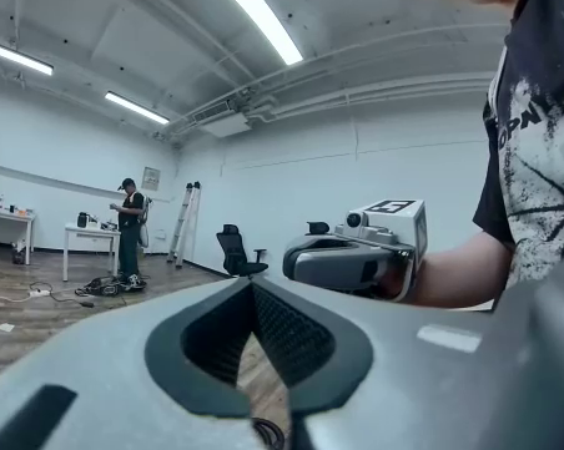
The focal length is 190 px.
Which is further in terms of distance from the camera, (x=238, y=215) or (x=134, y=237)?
(x=238, y=215)

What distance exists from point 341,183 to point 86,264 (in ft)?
13.979

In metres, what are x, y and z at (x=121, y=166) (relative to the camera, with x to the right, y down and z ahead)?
(-3.369, -1.130, 2.979)

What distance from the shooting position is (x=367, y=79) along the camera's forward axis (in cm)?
216.1

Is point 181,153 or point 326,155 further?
point 181,153

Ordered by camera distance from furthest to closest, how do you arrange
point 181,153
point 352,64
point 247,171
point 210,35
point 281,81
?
point 181,153
point 247,171
point 281,81
point 352,64
point 210,35

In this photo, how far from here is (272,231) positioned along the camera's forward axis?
294.3 centimetres

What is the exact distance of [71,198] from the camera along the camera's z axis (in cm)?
224.4

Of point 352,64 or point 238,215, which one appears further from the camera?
point 238,215

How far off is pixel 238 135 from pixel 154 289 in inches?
118.94

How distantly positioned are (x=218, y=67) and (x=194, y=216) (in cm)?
288.8

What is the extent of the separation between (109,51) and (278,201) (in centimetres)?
349.3

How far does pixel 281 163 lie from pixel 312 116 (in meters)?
0.911

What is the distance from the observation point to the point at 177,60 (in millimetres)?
1792

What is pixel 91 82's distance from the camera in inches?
62.64

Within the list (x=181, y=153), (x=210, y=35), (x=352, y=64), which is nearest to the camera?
(x=210, y=35)

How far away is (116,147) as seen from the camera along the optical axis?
2793mm

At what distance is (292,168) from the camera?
281.5 centimetres

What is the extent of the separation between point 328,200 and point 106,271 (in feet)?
11.771

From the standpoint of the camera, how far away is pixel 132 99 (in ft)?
7.185

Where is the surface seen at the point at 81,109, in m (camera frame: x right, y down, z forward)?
(-3.811, -2.089, 1.932)

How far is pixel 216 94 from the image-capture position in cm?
267.0

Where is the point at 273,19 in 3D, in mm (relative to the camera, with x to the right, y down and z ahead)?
(17, -1654, 997)
